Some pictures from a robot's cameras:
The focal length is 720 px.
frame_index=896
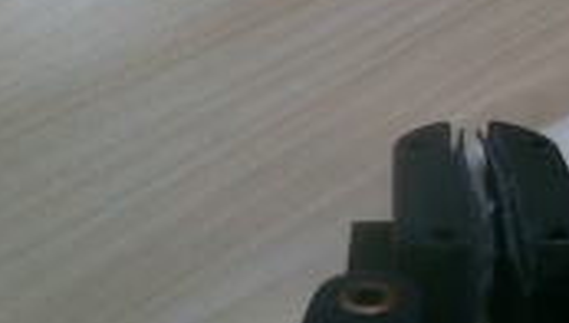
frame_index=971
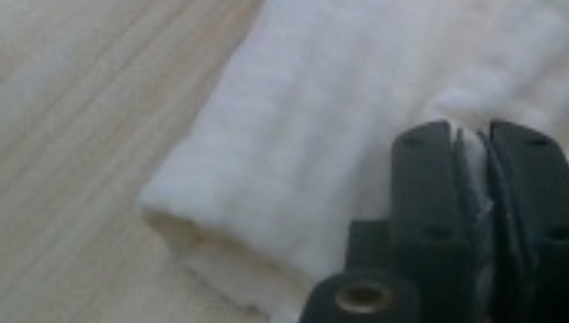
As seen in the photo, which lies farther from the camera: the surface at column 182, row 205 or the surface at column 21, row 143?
the surface at column 21, row 143
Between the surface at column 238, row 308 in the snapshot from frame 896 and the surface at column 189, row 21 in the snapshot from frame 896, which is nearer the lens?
the surface at column 238, row 308 in the snapshot from frame 896
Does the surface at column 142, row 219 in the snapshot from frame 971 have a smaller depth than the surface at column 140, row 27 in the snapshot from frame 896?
yes
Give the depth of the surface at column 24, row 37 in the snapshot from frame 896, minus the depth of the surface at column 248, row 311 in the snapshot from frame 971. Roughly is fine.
9 centimetres
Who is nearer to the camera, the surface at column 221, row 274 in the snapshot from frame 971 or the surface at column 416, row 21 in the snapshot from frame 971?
the surface at column 221, row 274 in the snapshot from frame 971
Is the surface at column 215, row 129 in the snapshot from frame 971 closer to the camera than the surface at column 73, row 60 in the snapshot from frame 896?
yes
